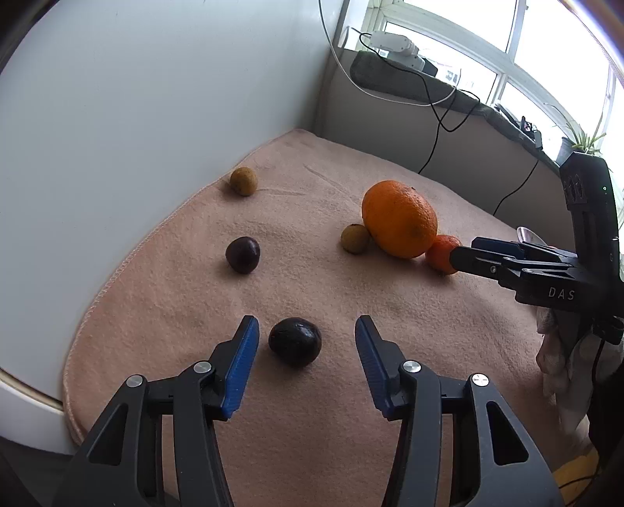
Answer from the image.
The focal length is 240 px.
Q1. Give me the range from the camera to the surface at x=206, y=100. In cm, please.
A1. I'd say 14.8 centimetres.

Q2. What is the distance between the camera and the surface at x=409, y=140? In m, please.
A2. Roughly 0.454 metres.

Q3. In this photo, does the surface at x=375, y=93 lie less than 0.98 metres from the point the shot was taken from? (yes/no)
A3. Yes

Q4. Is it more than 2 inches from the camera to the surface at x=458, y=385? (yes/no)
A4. Yes

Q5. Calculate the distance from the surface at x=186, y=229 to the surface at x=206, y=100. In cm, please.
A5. Somewhere around 10.8 centimetres.

